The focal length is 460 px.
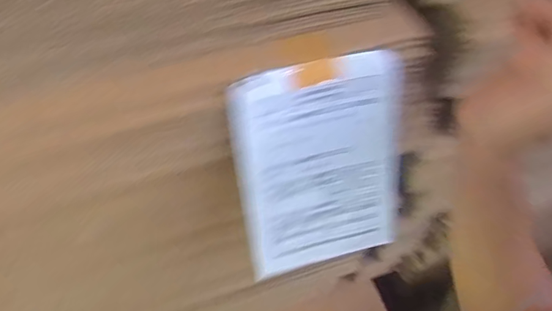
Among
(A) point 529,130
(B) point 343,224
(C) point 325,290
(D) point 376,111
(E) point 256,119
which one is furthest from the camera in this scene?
(C) point 325,290

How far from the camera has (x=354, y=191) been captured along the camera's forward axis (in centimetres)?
45.8

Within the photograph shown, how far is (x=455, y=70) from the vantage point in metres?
0.485

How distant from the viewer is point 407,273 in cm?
106.5

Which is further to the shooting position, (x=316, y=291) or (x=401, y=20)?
(x=316, y=291)

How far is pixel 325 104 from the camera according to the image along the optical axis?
406mm

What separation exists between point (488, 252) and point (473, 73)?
7.31 inches

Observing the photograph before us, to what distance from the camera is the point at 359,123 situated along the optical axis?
0.427 metres

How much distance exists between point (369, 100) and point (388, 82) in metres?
0.023

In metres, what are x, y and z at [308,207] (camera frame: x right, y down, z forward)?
(0.032, 0.051, 0.451)

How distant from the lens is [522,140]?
33.6cm

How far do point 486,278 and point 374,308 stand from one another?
60.5 centimetres

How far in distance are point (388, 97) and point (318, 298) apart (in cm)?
72.1

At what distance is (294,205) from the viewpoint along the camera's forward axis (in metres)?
0.444

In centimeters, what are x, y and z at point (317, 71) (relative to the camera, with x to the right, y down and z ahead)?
(3.6, -7.1, 38.8)

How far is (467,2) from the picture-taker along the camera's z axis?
1.469 feet

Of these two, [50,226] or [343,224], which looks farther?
[343,224]

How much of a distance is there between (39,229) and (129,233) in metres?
0.087

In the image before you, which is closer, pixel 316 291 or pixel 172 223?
pixel 172 223

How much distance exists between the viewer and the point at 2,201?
1.231 feet

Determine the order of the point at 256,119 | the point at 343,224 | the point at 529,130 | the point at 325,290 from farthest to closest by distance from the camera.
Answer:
the point at 325,290
the point at 343,224
the point at 256,119
the point at 529,130

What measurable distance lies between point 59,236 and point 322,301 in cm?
73.5

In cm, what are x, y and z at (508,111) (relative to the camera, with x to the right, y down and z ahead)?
(16.9, -3.2, 33.4)
